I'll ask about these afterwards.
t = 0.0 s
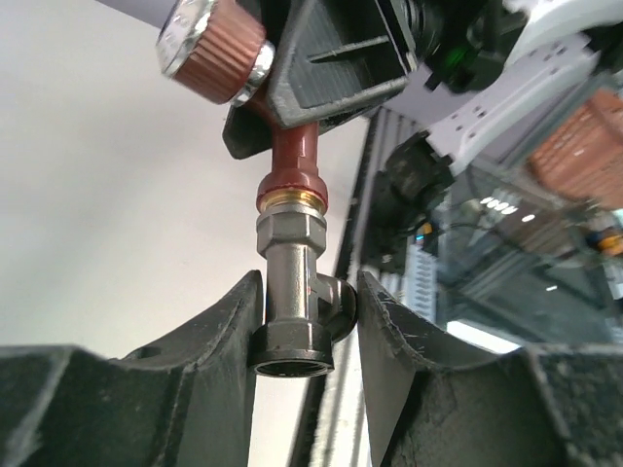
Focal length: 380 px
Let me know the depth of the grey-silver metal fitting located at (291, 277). 11.9 centimetres or so.
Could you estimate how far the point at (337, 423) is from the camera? Estimated at 6.3 centimetres.
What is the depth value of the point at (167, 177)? Its depth is about 51.3 centimetres.
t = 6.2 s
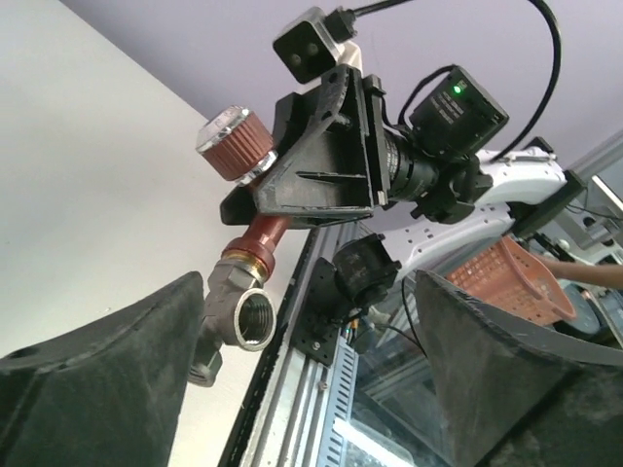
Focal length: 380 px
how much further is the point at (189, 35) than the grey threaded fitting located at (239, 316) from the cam Roughly 55.2 centimetres.
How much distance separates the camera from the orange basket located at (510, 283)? It's 82.6 centimetres away.
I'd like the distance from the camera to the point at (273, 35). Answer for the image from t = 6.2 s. The point at (273, 35) sits about 69.0 centimetres away.
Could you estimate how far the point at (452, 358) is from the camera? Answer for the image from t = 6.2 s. That's 10.8 centimetres.
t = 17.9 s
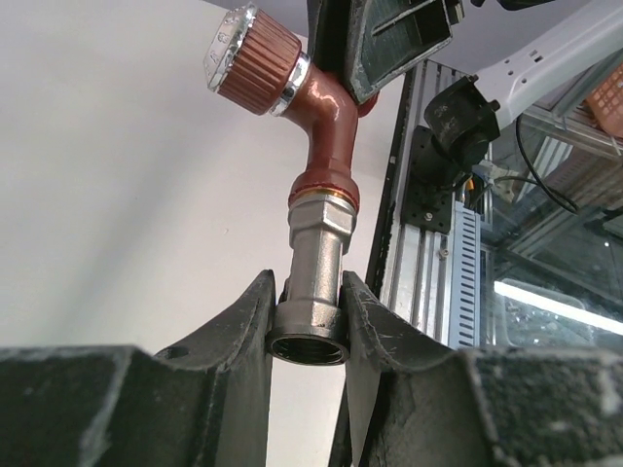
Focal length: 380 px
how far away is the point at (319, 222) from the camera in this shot Roughly 13.5 centimetres from the viewpoint.
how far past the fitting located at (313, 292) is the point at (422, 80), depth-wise Around 59.2 centimetres, I think.
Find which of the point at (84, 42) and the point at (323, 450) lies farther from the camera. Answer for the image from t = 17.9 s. Looks like the point at (84, 42).
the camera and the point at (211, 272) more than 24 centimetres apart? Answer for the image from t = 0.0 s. yep
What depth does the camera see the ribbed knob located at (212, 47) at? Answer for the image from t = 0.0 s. About 13.2 centimetres.
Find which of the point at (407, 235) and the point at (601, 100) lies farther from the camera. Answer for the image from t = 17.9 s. Farther: the point at (601, 100)
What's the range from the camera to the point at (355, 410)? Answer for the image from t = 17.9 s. Depth: 9.7 centimetres.
